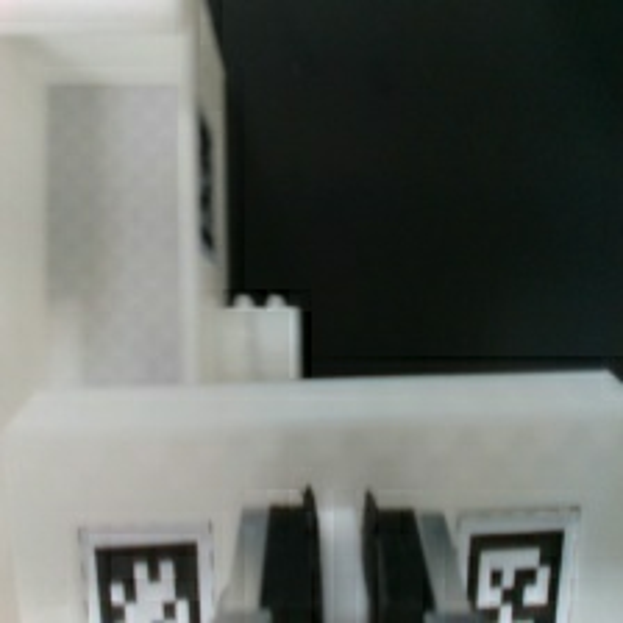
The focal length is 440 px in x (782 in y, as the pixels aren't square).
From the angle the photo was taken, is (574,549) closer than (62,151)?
Yes

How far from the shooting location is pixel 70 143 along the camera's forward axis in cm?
15.4

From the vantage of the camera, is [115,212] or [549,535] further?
[115,212]

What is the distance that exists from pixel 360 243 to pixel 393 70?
0.039 meters

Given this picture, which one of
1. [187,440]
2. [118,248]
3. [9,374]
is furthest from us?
[118,248]

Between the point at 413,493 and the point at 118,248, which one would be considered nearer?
the point at 413,493

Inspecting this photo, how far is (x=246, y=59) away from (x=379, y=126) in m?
0.051

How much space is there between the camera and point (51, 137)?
15.4 centimetres

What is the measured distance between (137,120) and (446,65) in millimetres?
113

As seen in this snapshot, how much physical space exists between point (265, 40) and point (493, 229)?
93 millimetres

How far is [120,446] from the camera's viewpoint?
0.109m

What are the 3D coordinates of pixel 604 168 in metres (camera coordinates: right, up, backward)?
(0.109, 0.029, -0.166)

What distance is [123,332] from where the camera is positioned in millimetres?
153

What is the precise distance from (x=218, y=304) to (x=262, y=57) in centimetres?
6.0

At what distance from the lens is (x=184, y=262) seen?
11.3 cm

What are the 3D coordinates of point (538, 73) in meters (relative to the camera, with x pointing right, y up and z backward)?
(0.084, 0.049, -0.167)

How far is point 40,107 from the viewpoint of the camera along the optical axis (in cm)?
15.1

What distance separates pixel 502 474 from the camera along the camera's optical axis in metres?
0.113

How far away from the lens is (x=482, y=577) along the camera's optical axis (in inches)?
4.61

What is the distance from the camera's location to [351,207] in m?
0.162

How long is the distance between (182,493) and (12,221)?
76 millimetres

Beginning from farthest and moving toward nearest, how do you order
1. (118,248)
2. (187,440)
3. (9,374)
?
(118,248), (9,374), (187,440)

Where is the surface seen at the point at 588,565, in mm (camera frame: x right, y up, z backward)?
(73, -39, -117)
